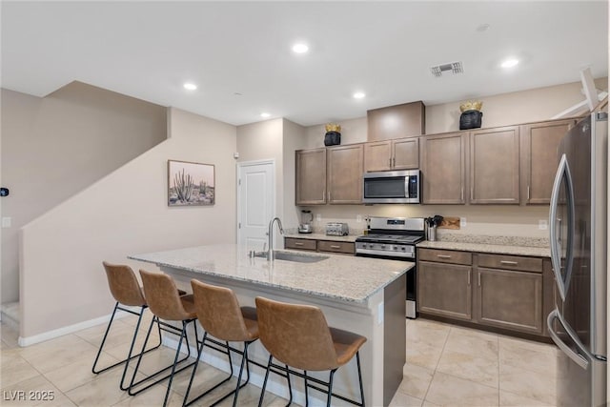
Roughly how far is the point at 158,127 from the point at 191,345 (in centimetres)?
365

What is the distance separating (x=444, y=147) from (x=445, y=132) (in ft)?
1.17

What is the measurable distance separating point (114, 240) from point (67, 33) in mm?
2294

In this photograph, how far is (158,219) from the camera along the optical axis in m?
4.17

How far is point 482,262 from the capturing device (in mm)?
3254

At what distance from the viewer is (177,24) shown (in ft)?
7.55

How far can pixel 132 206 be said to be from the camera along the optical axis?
3.90 meters

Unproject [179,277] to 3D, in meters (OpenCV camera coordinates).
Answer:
(-1.19, 0.70, 2.86)

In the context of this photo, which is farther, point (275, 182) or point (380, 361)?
point (275, 182)

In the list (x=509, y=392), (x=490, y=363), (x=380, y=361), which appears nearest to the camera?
(x=380, y=361)

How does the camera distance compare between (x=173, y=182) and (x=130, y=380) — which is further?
(x=173, y=182)

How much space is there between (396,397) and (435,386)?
0.37 meters

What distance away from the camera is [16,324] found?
328 centimetres

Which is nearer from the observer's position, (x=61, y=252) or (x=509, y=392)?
(x=509, y=392)

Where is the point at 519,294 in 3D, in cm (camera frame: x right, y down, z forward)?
(219, 92, 307)

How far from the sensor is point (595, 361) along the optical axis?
53.4 inches

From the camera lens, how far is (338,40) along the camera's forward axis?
251 centimetres

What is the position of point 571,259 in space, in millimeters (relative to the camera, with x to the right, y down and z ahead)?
(1372, 290, 1552)

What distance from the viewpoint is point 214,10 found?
84.3 inches

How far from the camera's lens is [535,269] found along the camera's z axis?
9.82 feet

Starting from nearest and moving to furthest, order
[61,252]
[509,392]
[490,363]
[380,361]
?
1. [380,361]
2. [509,392]
3. [490,363]
4. [61,252]

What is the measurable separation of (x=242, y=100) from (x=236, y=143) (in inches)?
54.5

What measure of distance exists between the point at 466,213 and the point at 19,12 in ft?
15.5
